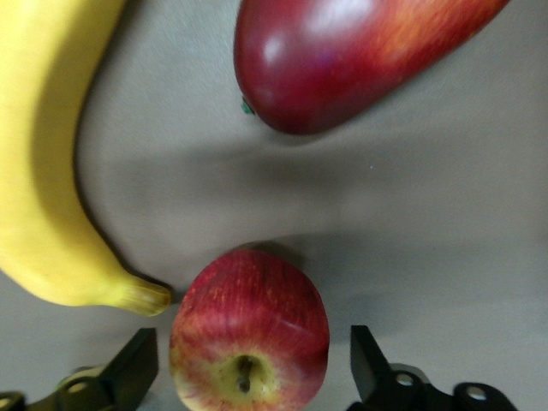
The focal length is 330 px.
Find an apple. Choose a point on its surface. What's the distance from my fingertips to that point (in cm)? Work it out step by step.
Where the fingertips would meet: at (255, 334), depth: about 16.4 cm
Apple: at (250, 338), depth: about 12.3 cm
Ahead = object depth - fingertip depth = 12.3 - 16.4 = -4.1 cm
Right of the fingertips: about 0.1 cm
Down from the fingertips: about -1.4 cm
Distance = sqrt(ahead^2 + right^2 + down^2) = sqrt((-4.1)^2 + 0.1^2 + (-1.4)^2) = 4.3 cm
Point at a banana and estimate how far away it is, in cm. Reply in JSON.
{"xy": [54, 40], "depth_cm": 11.8}
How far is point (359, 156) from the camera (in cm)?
16.2
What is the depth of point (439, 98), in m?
0.15
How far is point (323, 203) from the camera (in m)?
0.17
